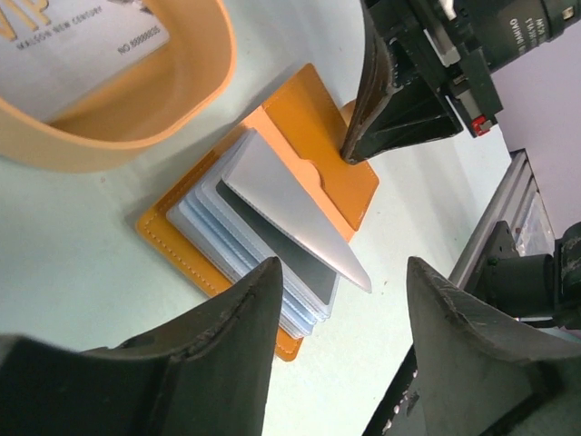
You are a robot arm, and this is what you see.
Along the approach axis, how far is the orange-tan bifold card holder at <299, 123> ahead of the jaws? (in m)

0.118

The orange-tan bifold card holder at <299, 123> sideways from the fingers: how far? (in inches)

1.1 to the left

